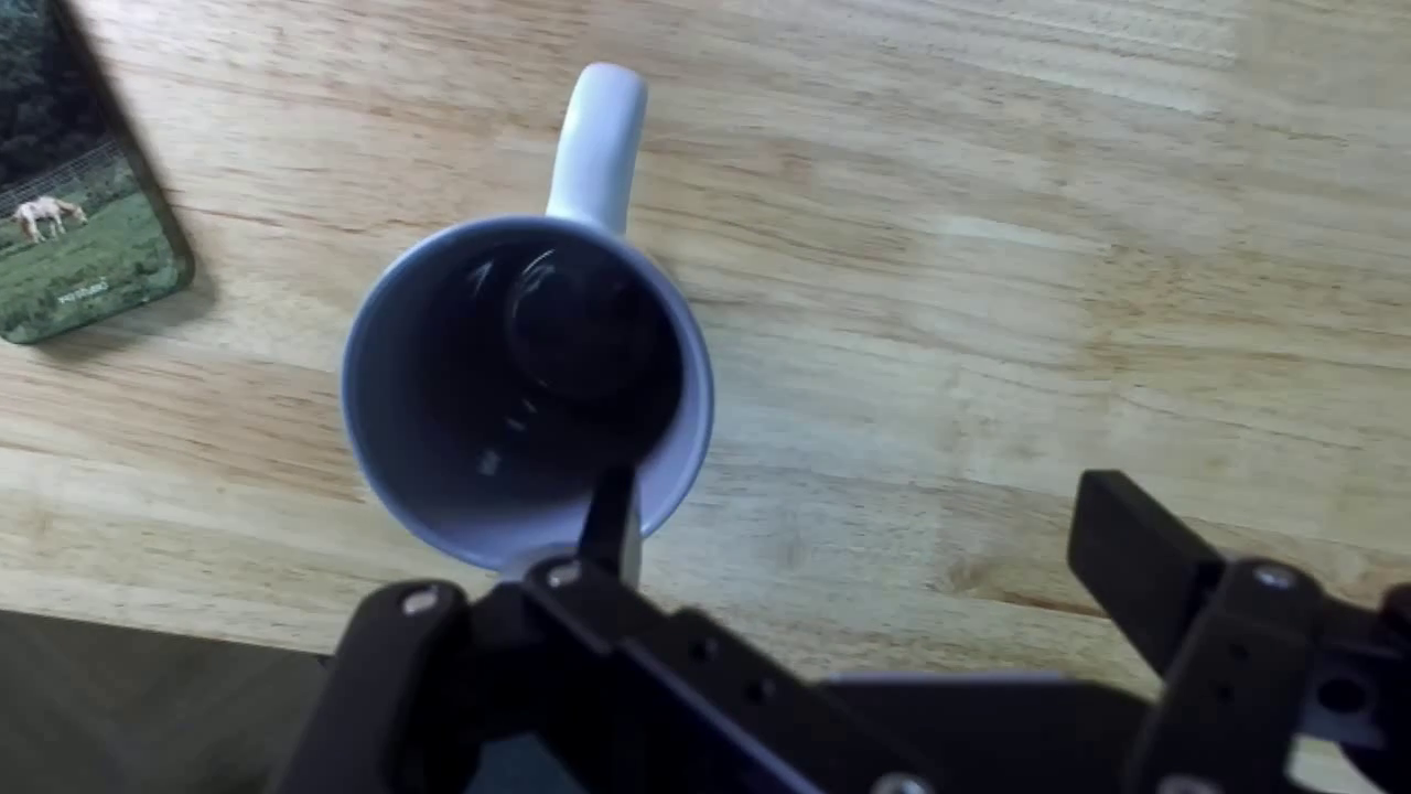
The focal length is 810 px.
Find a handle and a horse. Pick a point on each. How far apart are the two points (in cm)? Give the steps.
Handle: at (600, 139), depth ~ 19.0 cm
Horse: at (46, 207), depth ~ 27.9 cm
Difference in the image plane ~ 20.3 cm
Depth difference = 27.9 - 19.0 = 8.9 cm
Straight-line distance = sqrt(difference in the image plane**2 + depth difference**2) = sqrt(20.3**2 + 8.9**2) = 22.2 cm
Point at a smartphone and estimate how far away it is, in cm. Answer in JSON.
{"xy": [95, 251], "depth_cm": 28.4}
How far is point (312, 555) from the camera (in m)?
0.327
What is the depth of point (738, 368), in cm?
31.5
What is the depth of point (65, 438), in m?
0.310
